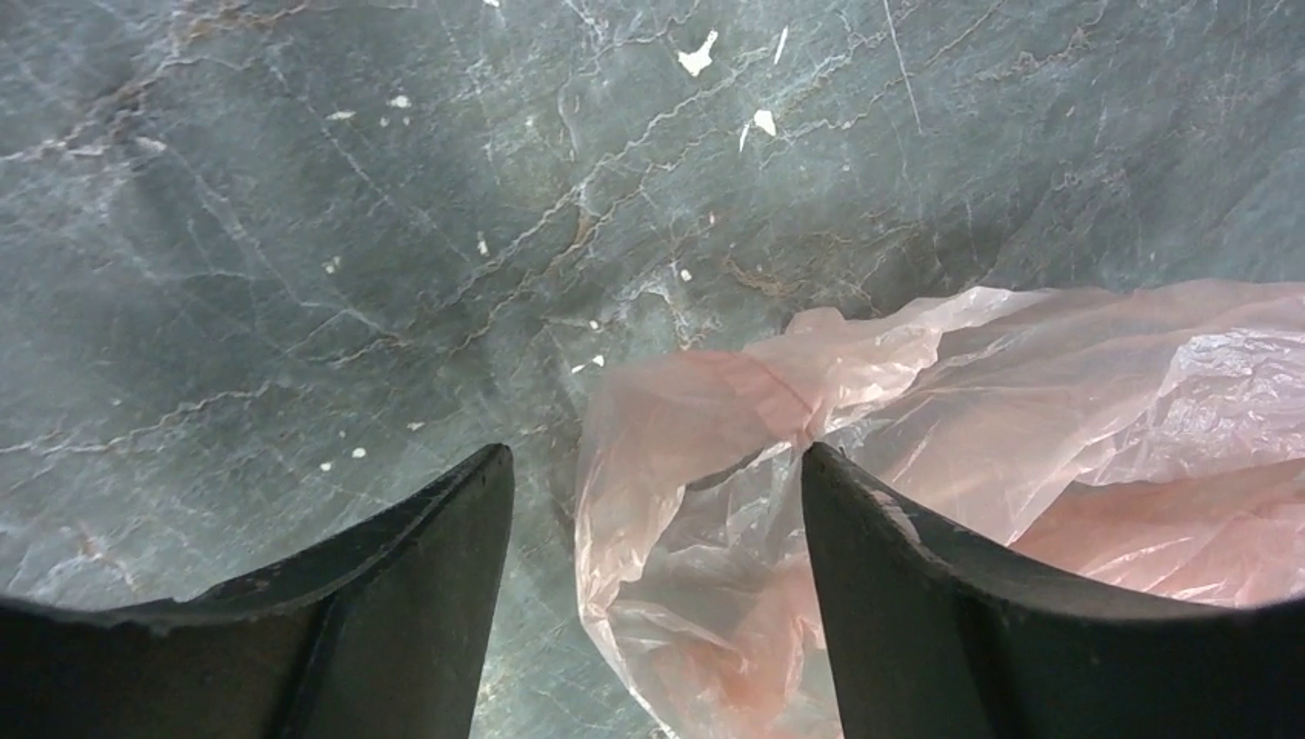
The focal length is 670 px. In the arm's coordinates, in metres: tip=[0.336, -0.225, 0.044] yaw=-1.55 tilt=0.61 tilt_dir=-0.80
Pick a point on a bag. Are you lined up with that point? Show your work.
Bag: at (924, 447)
Going straight down, the gripper lands at: (610, 404)
Offset right in the picture ≈ 0.079 m
Offset up in the picture ≈ -0.019 m
Picture right, in the arm's axes = (cos(yaw), sin(yaw)) = (cos(-1.55), sin(-1.55)) = (0.021, -1.000)
Picture up, in the arm's axes = (-sin(yaw), cos(yaw)) = (1.000, 0.021)
Move = offset right * picture right + offset up * picture up = 0.079 * (0.021, -1.000) + (-0.019) * (1.000, 0.021) = (-0.017, -0.079) m
Target = tip + move = (0.336, -0.225) + (-0.017, -0.079) = (0.319, -0.304) m
Length of the move = sqrt((-0.017)^2 + (-0.079)^2) = 0.081 m
Lined up (within 0.02 m)? 0.081 >= 0.02, so no
